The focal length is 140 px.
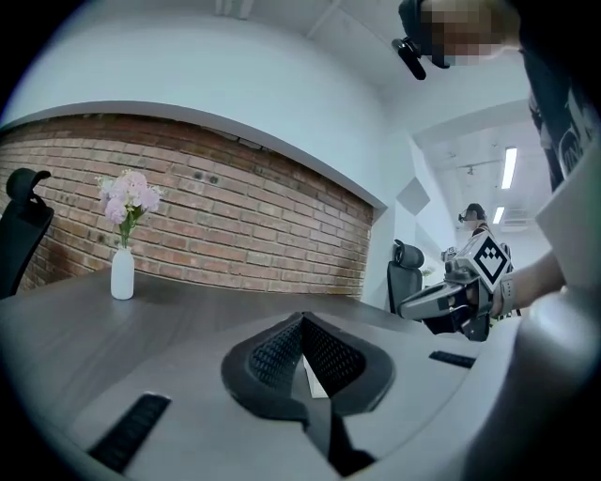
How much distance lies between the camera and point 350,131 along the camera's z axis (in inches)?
30.45

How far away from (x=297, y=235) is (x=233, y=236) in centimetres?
31.3

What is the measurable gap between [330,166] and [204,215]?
0.641 meters

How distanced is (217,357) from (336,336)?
0.248 metres

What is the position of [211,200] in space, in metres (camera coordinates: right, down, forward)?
(-0.375, -0.173, 0.536)

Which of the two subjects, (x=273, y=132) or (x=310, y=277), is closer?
(x=273, y=132)

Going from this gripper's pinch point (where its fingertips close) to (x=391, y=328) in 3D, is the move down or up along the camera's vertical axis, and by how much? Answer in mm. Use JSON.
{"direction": "down", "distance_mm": 269}

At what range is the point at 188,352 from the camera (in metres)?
0.166

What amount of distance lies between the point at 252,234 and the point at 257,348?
23.40 inches

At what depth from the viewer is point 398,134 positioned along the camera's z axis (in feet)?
2.923

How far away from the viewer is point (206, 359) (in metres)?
0.170

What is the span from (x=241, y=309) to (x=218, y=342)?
0.588 feet

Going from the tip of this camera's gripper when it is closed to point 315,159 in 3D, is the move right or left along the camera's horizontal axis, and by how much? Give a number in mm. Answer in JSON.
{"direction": "right", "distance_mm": 73}

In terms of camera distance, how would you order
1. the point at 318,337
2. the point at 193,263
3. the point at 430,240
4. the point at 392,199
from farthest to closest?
the point at 430,240 → the point at 392,199 → the point at 193,263 → the point at 318,337

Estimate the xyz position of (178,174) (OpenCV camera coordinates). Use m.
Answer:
(-0.515, -0.285, 0.462)

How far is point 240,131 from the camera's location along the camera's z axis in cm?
50.6

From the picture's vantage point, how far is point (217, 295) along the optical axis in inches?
17.88

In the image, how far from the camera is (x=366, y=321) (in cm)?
46.9

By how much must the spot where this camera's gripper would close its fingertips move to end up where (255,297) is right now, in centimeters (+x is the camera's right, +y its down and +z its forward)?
(-18.5, 17.6, 42.8)

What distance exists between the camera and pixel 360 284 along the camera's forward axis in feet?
3.171

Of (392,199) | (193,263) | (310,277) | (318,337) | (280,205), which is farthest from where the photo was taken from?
(392,199)

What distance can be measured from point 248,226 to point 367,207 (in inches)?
34.97

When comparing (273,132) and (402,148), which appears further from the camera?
(402,148)

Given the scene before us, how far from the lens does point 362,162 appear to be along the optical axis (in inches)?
32.00

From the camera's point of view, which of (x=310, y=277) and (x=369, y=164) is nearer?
(x=310, y=277)

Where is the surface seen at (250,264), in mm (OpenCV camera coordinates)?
(-222, 106, 611)

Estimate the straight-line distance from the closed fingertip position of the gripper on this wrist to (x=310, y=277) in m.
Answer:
0.671
